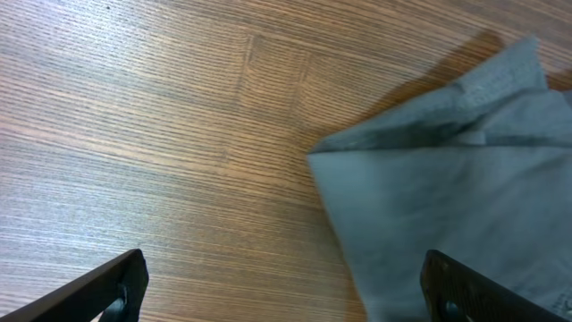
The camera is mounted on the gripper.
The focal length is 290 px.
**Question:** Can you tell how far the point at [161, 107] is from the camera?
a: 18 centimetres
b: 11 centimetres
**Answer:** a: 18 centimetres

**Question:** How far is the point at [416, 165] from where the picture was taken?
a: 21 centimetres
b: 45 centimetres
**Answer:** a: 21 centimetres

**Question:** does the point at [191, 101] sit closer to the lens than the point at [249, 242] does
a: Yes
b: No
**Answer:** a: Yes

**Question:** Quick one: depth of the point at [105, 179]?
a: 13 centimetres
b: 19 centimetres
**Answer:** b: 19 centimetres

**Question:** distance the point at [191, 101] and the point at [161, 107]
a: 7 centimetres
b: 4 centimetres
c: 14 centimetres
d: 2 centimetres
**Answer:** d: 2 centimetres

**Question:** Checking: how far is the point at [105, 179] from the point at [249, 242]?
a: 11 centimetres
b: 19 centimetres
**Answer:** a: 11 centimetres

